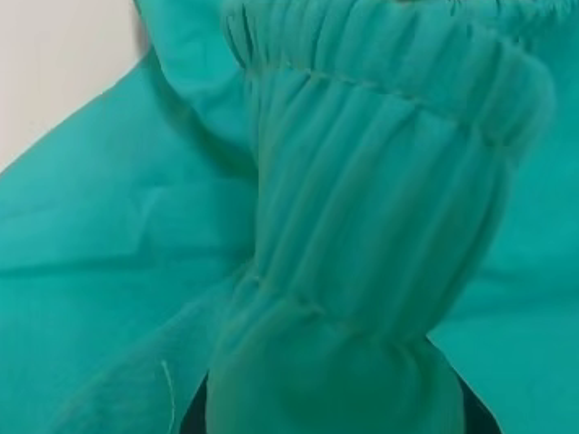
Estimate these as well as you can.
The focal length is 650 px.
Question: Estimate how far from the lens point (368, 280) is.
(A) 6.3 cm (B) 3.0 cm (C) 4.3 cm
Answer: (A) 6.3 cm

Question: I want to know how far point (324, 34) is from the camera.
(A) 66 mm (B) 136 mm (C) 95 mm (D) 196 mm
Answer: (A) 66 mm

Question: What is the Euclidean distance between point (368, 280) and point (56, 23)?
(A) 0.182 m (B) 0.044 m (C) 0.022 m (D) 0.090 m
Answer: (A) 0.182 m

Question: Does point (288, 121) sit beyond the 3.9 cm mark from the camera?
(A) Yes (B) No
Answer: (A) Yes

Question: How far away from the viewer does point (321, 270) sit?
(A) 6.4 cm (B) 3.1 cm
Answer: (A) 6.4 cm

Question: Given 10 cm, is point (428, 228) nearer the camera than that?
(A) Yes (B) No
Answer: (A) Yes

